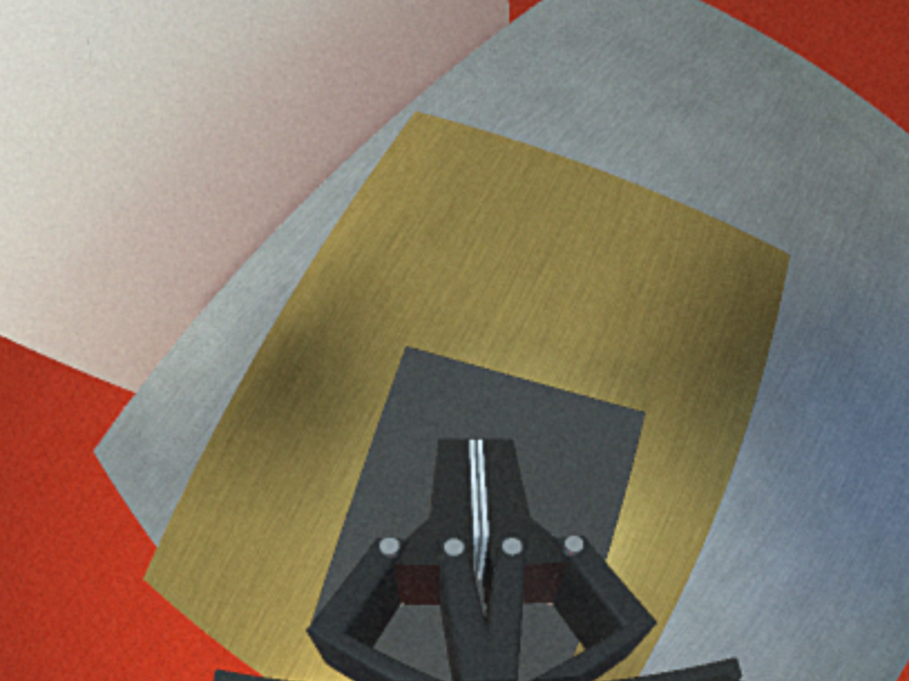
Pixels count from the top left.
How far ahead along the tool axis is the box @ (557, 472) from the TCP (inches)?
4.6 in.
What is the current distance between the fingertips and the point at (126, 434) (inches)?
16.4 in.
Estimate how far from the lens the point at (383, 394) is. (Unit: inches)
15.6 in.
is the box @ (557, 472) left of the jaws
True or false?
False.
